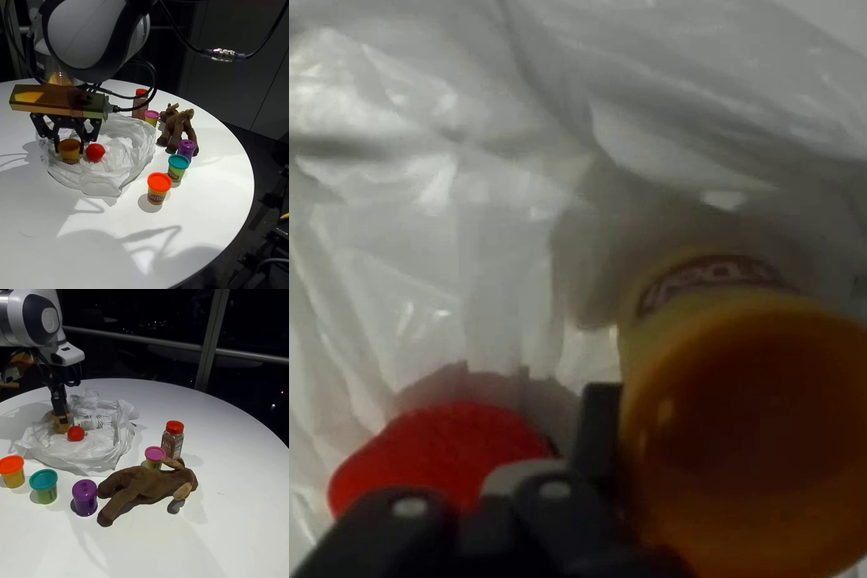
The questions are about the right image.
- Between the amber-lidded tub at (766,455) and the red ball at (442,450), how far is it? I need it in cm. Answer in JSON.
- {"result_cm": 7.0}
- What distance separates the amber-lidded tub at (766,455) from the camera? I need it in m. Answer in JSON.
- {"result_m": 0.148}
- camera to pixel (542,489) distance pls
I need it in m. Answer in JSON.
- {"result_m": 0.125}
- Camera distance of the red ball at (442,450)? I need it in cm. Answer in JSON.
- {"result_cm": 18.6}
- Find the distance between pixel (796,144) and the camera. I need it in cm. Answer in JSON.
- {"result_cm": 17.3}
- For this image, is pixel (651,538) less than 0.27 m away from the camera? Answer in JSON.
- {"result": true}
